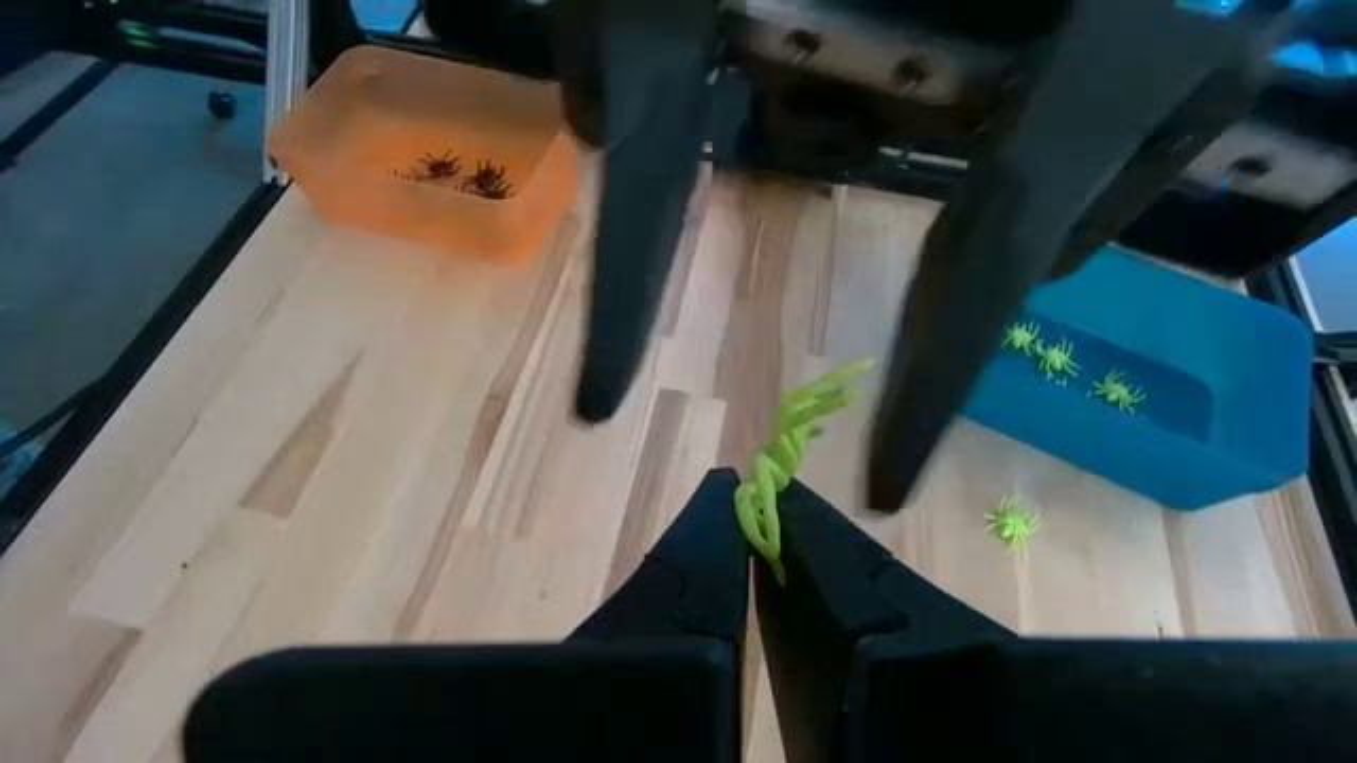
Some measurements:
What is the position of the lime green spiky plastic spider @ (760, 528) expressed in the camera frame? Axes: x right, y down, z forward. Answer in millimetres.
(8, 18, 86)
